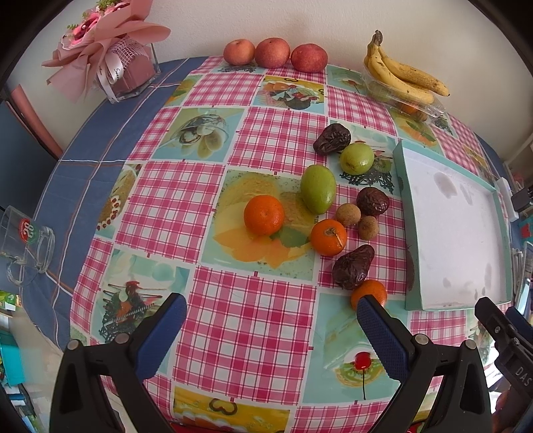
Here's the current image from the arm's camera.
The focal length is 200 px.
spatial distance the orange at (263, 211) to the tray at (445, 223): 263 millimetres.
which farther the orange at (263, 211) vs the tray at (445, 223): The tray.
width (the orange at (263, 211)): 38 millimetres.
